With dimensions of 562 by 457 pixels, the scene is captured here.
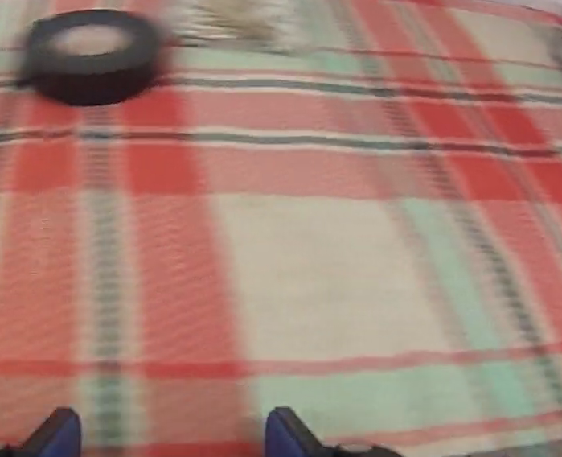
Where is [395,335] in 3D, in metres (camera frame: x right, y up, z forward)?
(0.040, -0.036, 0.202)

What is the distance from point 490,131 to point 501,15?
0.627 feet

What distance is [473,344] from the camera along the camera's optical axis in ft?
0.673

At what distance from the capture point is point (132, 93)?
284 millimetres

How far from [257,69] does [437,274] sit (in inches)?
6.23

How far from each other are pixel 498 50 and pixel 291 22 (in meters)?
0.163

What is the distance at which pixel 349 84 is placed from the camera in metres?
0.329

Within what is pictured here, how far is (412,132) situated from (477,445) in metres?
0.173

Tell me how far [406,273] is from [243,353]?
0.248 ft

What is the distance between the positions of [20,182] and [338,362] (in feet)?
0.472

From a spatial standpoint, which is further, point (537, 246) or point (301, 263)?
point (537, 246)

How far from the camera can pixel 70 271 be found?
0.648 feet

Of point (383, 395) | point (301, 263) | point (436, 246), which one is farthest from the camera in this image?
point (436, 246)

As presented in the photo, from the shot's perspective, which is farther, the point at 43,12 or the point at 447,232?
the point at 43,12

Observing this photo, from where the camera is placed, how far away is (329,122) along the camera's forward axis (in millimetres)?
296

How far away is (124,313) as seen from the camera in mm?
188

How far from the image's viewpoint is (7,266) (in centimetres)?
19.4

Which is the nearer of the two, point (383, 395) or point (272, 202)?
point (383, 395)

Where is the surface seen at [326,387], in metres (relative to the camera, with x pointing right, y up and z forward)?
(0.015, -0.049, 0.182)

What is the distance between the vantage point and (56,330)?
17.9 centimetres

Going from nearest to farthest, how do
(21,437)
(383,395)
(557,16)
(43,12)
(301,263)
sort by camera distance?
(21,437) < (383,395) < (301,263) < (43,12) < (557,16)

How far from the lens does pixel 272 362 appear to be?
0.185 m

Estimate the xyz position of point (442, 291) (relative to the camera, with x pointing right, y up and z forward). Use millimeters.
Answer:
(62, -23, 223)
